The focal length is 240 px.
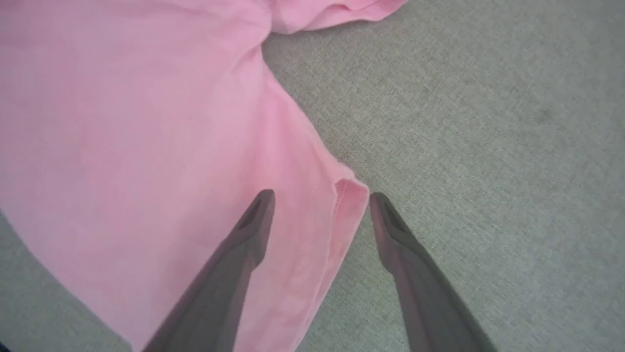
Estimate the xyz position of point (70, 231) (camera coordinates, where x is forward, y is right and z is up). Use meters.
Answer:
(0.108, -0.113, -0.027)

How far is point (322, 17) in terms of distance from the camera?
123 millimetres

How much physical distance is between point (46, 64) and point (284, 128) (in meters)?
0.121

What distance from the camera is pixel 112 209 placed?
0.361 feet

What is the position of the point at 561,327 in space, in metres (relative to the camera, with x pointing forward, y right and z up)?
(0.127, 0.140, -0.086)

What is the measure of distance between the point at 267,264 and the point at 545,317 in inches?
6.10

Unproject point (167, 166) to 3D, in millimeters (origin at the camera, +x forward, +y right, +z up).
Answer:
(111, -68, 4)

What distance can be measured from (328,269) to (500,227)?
95 mm

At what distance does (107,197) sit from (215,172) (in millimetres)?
52

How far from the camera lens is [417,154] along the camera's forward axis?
0.126m

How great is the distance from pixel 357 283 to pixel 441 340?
0.220 feet

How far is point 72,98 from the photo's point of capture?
110 mm

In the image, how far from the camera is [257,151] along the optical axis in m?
0.114

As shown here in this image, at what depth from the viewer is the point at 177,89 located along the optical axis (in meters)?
0.112

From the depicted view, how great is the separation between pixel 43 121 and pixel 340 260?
15.9cm

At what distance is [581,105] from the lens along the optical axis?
5.48 inches

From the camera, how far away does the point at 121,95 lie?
0.111 meters

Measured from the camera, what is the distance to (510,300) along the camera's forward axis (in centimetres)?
12.5
